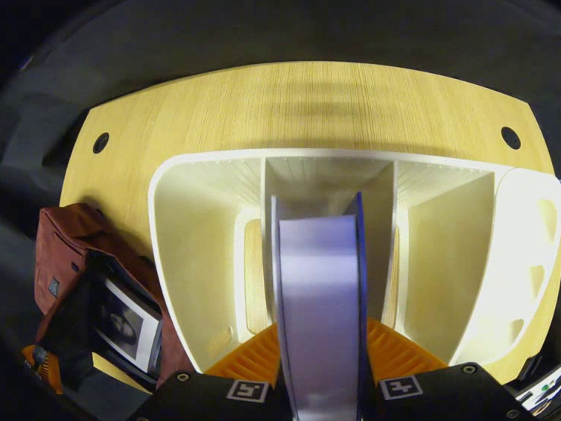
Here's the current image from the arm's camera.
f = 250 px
Please report the distance between the lens and the blue-covered book @ (x=322, y=297). 9.1 cm
If you measured from the camera, would the surface at (x=298, y=292) or the white bookshelf @ (x=197, y=245) be closer? The surface at (x=298, y=292)
Hey, which is nearer the camera, the surface at (x=435, y=182) or the surface at (x=481, y=126)? The surface at (x=435, y=182)
If I'm looking through this camera, how far away is the surface at (x=460, y=172)? 12.8 cm
